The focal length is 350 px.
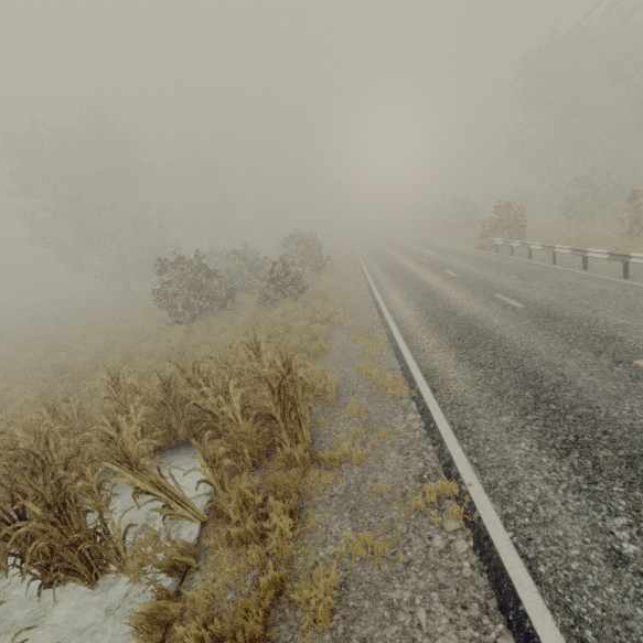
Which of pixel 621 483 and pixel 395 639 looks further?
pixel 621 483

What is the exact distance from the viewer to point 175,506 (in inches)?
199

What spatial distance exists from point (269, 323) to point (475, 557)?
11.4 meters

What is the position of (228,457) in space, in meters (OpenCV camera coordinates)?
(-1.71, 2.52, 6.59)

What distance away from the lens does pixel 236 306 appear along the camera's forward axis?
20.3 metres

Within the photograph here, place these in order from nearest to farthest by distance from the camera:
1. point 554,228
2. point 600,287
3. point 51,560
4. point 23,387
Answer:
point 51,560 → point 600,287 → point 23,387 → point 554,228

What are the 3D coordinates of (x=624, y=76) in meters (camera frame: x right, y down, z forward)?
(18.10, -14.58, 20.59)

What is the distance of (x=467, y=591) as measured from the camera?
330cm

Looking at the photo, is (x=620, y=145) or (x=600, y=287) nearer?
(x=600, y=287)

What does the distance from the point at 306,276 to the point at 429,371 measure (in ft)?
61.1

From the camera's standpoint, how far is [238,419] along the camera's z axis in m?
6.29

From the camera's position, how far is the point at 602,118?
28.1 meters

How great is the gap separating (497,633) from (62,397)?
8625mm

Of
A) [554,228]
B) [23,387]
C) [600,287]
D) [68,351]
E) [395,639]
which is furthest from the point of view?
[554,228]

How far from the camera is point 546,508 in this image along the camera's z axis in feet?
12.3

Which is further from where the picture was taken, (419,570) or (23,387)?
(23,387)

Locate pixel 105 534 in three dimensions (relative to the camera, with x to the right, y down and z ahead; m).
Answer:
(-2.74, 2.71, 4.55)

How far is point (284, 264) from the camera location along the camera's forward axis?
1860 cm

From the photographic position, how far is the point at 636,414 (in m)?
4.74

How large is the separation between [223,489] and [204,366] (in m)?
6.61

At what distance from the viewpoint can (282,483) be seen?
15.9ft
